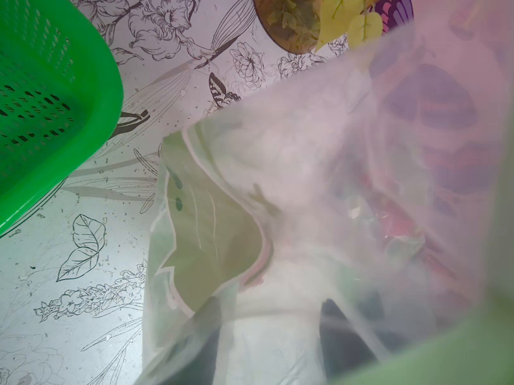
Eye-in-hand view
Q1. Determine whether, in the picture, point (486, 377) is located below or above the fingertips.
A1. below

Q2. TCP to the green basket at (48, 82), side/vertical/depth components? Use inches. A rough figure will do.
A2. left by 9, then up by 3, then forward by 7

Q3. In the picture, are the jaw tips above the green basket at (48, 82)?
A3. no

